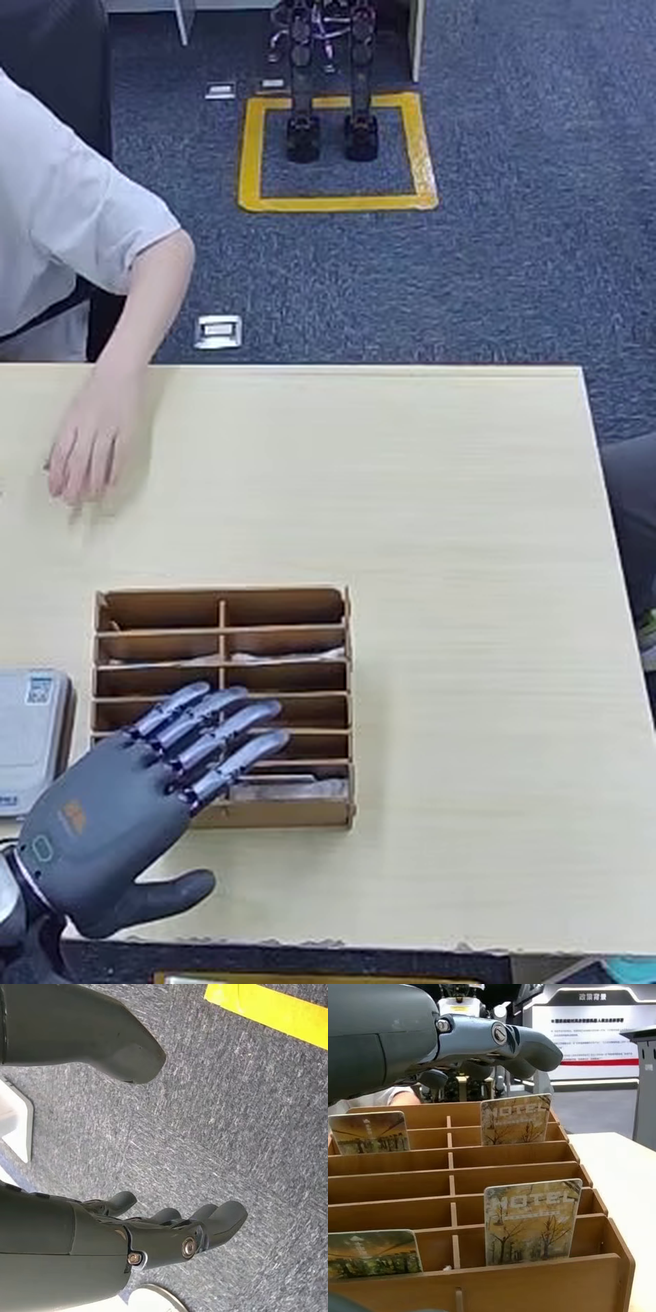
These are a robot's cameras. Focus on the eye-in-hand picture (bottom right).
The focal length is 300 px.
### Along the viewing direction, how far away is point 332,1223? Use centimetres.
16 cm.

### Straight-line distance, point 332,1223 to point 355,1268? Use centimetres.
4 cm.

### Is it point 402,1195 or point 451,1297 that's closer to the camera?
Point 451,1297.

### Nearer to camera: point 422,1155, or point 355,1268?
Point 355,1268.

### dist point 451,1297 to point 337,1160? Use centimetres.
12 cm.

